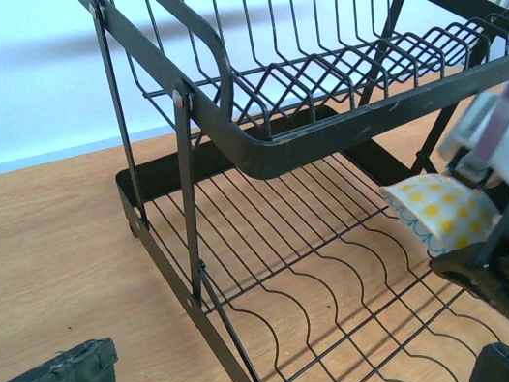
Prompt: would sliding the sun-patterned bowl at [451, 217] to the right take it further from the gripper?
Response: yes

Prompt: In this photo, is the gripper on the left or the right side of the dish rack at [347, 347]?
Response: left

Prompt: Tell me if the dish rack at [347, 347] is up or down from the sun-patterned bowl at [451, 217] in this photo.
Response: down

